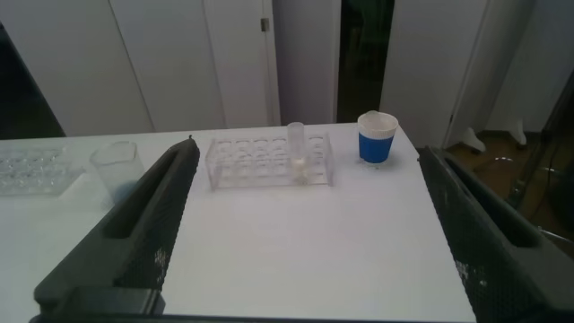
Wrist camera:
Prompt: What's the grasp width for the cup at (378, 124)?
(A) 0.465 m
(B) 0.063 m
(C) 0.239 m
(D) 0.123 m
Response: (B) 0.063 m

